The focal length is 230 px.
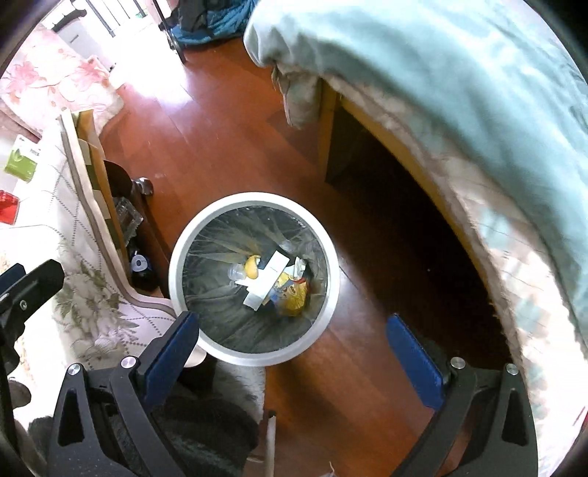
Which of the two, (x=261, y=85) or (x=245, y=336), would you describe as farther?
(x=261, y=85)

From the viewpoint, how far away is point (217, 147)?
24.96 inches

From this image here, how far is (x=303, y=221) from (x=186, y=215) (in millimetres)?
445

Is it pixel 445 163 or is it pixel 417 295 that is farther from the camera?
pixel 417 295

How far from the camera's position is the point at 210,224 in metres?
0.331

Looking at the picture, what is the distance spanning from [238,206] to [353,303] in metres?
0.374

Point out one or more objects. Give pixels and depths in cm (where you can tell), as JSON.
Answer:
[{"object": "teal blanket", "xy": [423, 62]}, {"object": "white-rimmed round trash bin", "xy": [176, 253], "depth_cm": 31.1}, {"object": "yellow snack bag", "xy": [292, 292], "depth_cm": 44.6}, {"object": "white patterned cloth", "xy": [85, 294]}]

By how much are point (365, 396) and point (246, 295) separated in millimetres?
423

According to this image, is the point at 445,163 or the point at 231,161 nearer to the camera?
the point at 445,163

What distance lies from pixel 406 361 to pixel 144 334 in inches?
10.88

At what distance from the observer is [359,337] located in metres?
0.527

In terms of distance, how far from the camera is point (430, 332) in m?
0.509

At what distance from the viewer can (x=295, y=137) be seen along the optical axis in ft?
2.029

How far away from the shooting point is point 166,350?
74 millimetres

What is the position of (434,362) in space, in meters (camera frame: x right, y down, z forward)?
(0.052, 0.041, 0.064)

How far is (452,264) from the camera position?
1.735ft

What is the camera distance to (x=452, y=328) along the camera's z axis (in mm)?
504

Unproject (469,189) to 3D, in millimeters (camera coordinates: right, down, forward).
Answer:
(124, -42, 119)
